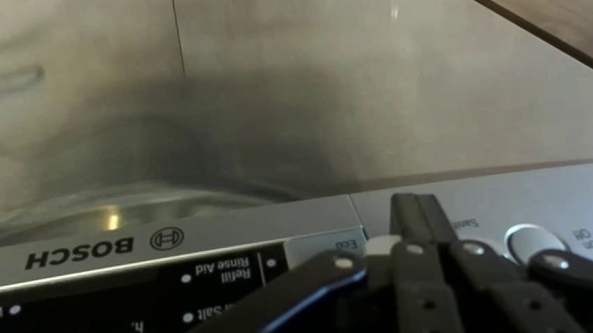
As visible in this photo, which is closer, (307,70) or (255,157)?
(255,157)

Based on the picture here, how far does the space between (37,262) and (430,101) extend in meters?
0.23

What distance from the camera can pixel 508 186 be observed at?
20.9 centimetres

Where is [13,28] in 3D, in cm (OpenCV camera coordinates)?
(-24.7, -12.1, 45.8)

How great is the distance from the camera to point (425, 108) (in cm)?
29.9

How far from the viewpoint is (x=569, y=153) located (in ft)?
0.82

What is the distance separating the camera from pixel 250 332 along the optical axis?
0.316 feet

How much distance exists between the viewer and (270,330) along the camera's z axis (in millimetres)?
97

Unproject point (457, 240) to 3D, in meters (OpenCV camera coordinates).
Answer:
(0.042, 0.019, 0.132)

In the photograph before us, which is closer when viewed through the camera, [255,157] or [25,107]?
[255,157]

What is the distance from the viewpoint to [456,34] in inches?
15.80

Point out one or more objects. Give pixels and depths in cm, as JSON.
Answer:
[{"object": "dark display", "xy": [87, 331], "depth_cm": 15.8}]

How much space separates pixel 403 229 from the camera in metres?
0.14

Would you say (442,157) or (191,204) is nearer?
(191,204)

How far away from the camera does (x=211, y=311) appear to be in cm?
16.2

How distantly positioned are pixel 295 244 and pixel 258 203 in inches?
2.02

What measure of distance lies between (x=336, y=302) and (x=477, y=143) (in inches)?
7.05

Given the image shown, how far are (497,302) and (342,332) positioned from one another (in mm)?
41
